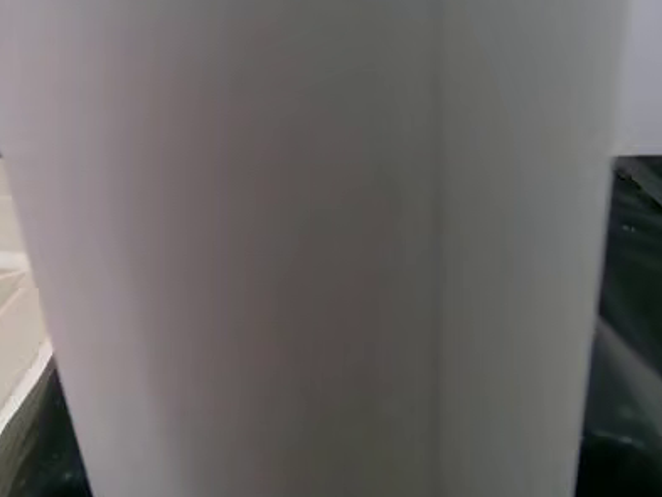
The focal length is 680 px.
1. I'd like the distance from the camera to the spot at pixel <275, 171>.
1.8 inches.
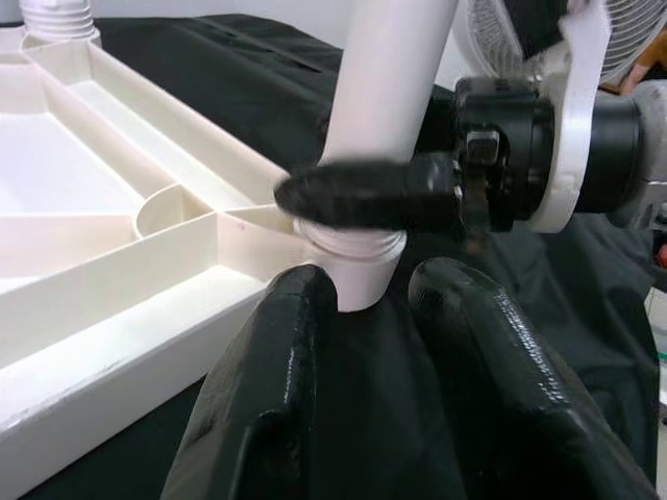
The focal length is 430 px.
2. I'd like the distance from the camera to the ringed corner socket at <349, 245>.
7.1 inches.
